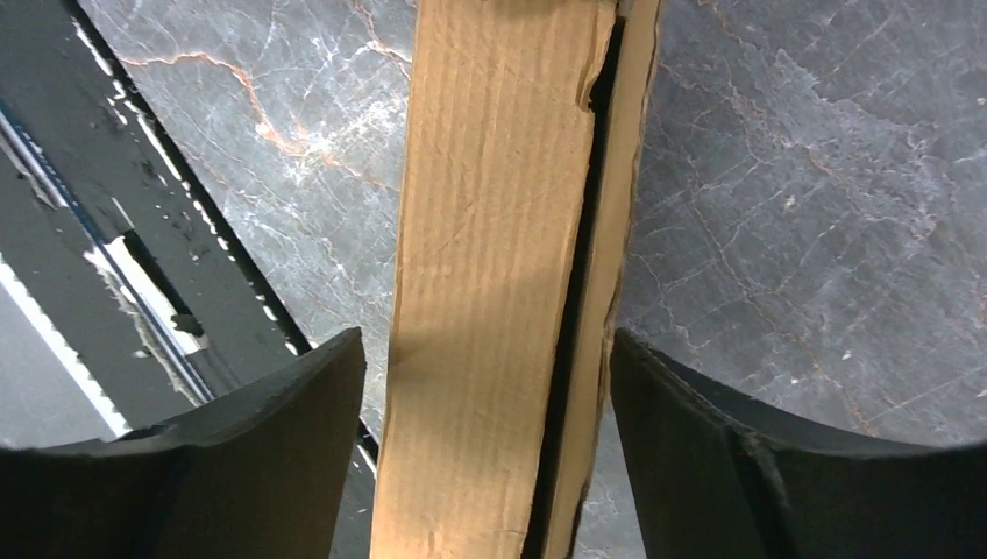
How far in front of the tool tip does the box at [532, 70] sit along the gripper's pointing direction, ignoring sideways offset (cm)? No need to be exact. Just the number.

3

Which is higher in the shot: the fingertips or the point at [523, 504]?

the fingertips

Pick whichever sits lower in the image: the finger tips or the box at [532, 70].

the finger tips

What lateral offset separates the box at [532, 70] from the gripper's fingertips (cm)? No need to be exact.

right by 1

